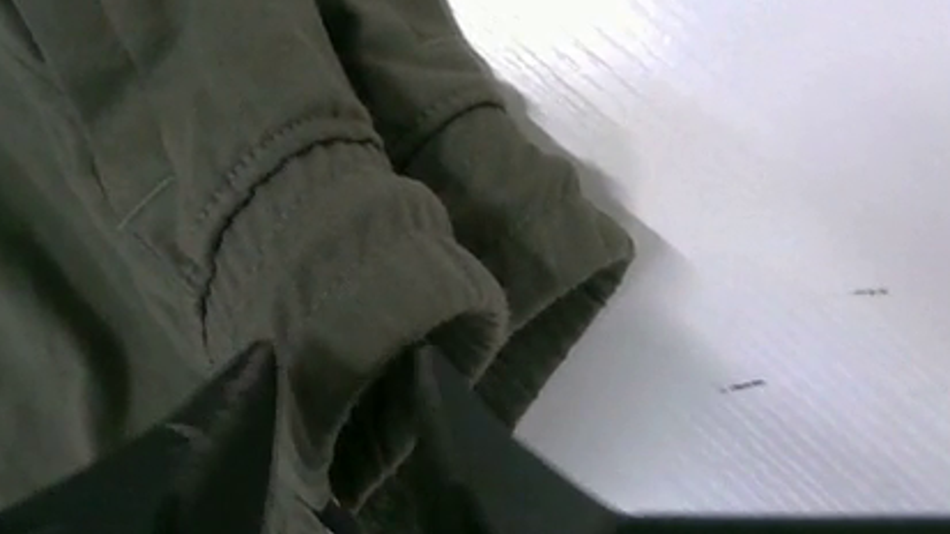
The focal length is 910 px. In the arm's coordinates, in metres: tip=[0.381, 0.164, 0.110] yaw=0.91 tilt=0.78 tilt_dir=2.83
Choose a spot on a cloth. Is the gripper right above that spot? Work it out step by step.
Cloth: at (74, 67)
Going straight down, the gripper lands at: (359, 358)
Gap right in the image ≈ -0.083 m
Gap up in the image ≈ 0.053 m
Image right, in the arm's axes = (cos(yaw), sin(yaw)) = (cos(0.91), sin(0.91)) = (0.614, 0.790)
Image up, in the arm's axes = (-sin(yaw), cos(yaw)) = (-0.790, 0.614)
Move = gap right × image right + gap up × image up = -0.083 × (0.614, 0.790) + 0.053 × (-0.790, 0.614) = (-0.093, -0.033) m
Goal = tip + move = (0.381, 0.164) + (-0.093, -0.033) = (0.288, 0.131) m
Length of the move = √((-0.093)² + (-0.033)²) = 0.099 m
Lined up (within 0.02 m)? 0.099 ≥ 0.02, so no
